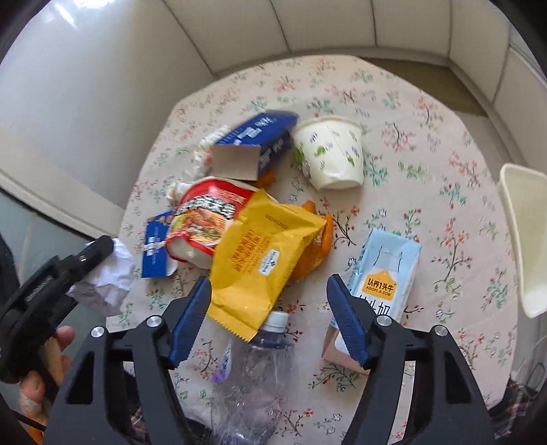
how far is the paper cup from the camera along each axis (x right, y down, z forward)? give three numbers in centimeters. (6.0, -8.8, 20.4)
